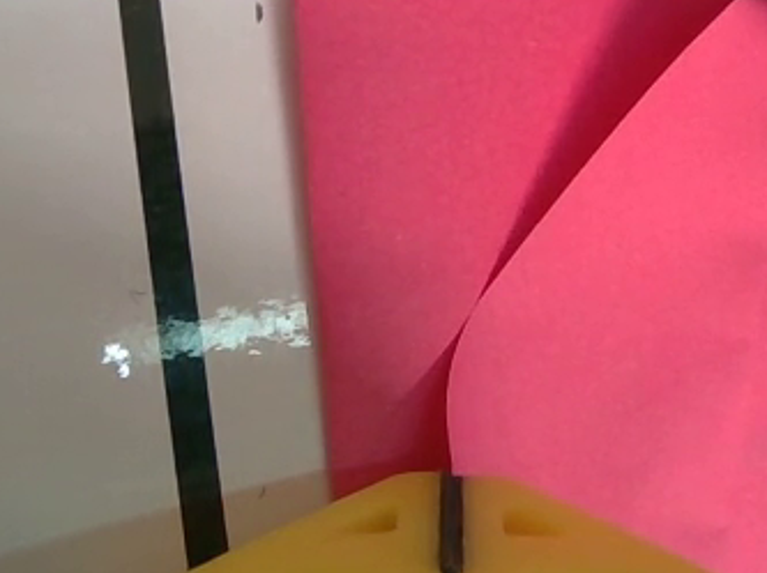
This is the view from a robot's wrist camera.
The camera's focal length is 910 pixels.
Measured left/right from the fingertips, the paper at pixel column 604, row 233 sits 2 cm to the right.
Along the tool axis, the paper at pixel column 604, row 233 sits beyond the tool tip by 3 cm.
